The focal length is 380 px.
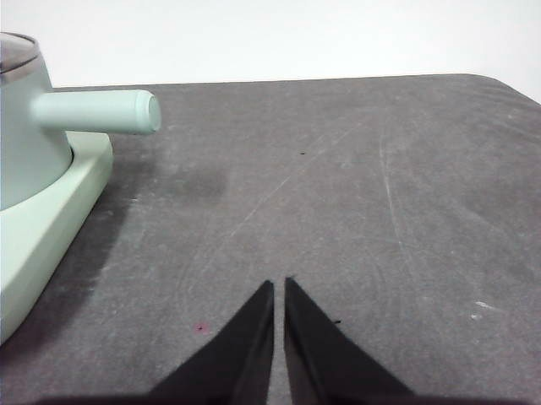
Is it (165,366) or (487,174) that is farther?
(487,174)

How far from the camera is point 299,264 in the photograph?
0.30 metres

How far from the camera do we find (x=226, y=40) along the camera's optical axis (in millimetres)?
649

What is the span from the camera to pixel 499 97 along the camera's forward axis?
24.16 inches

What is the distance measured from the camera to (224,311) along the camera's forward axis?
261mm

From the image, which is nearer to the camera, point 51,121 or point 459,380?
point 459,380

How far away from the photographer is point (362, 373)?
0.07m

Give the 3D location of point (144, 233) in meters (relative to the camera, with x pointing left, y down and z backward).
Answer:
(0.115, 0.028, -0.331)

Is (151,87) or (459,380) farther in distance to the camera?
(151,87)

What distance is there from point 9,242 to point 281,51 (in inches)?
21.28

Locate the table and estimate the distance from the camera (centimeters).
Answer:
[355,194], 37.9 centimeters

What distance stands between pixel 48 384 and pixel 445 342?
23.7cm

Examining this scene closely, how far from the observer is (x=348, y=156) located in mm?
447

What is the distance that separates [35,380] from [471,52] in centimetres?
76.1

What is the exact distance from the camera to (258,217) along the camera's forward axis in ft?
1.15

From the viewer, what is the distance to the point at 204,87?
66.3 centimetres

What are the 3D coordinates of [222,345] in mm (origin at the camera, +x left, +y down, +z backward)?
(12, 31, -82)

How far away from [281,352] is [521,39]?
0.72m
